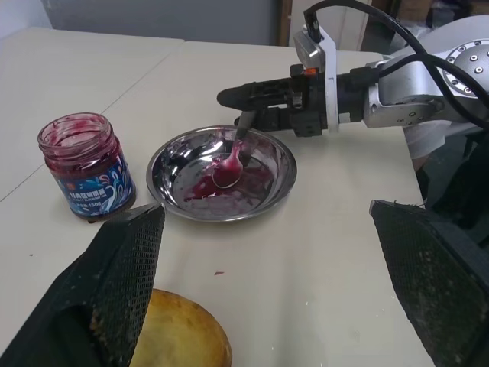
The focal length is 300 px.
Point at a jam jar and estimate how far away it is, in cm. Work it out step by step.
Pixel: (79, 144)
Edge pixels: (56, 180), (122, 149)
Size in the image = sqrt((122 - 56)^2 + (180 - 149)^2) = 73 px
Physical size: about 5.3 cm
Depth = focal length * physical size / size in the image = 300 * 5.3 / 73 = 21.8 cm
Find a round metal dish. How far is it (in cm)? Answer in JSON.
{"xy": [177, 164], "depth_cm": 30.1}
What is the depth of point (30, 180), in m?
0.304
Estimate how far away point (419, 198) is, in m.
0.280
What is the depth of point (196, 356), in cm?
16.2
